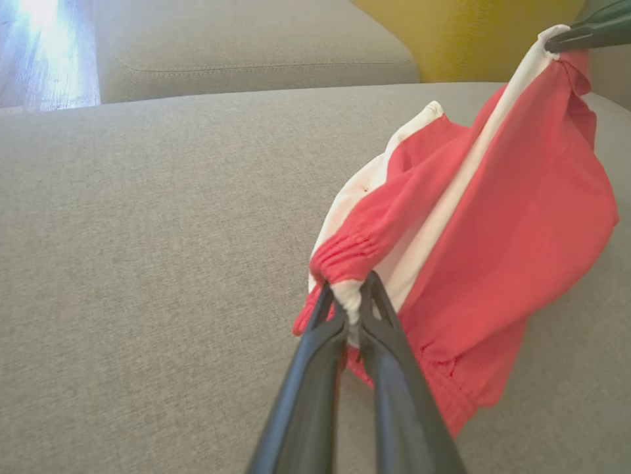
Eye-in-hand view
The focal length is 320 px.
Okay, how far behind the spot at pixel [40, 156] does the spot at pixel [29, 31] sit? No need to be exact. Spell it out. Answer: one hundred five centimetres
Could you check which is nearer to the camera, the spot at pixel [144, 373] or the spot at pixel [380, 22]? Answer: the spot at pixel [144, 373]
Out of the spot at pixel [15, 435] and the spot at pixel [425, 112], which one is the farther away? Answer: the spot at pixel [425, 112]
